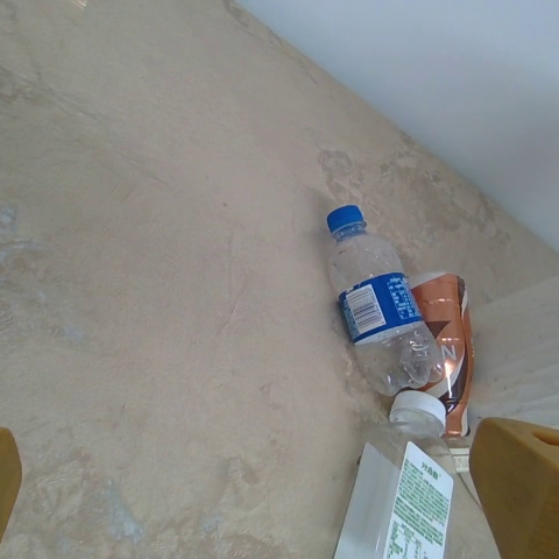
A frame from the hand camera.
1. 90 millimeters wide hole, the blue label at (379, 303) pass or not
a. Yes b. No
a
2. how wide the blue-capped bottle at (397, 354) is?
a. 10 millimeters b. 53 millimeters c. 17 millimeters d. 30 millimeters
b
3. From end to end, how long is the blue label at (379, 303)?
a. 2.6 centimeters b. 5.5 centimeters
b
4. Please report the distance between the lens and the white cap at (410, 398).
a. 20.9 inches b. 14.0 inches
b
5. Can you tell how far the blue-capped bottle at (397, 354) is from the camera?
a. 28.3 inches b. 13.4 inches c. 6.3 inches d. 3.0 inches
b
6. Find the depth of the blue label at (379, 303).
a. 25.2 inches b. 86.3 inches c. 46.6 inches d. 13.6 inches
d
